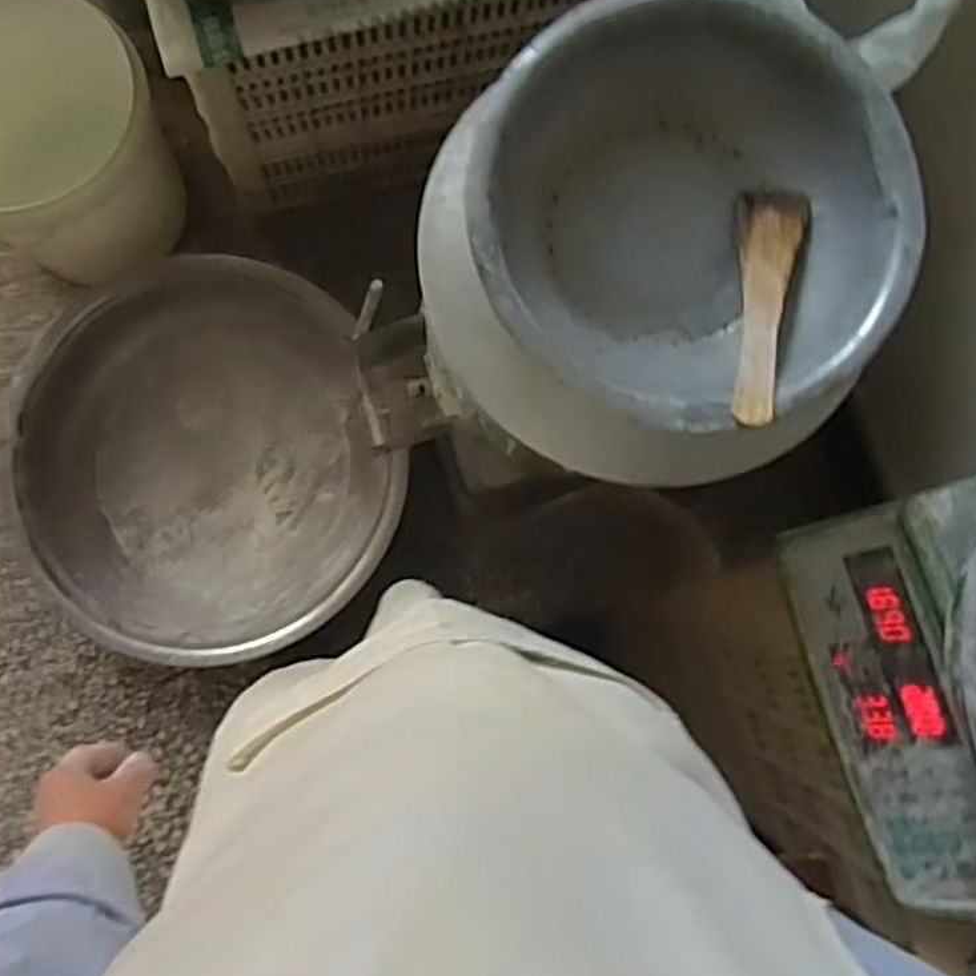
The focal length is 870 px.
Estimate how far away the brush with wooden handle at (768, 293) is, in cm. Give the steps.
Endpoints: (772, 193), (765, 426)
Actual size ~ 16.5 cm
Size in the image = sqrt((772 - 765)**2 + (426 - 193)**2) = 233 px
Depth = focal length * actual size / size in the image = 870 * 16.5 / 233 = 61.6 cm
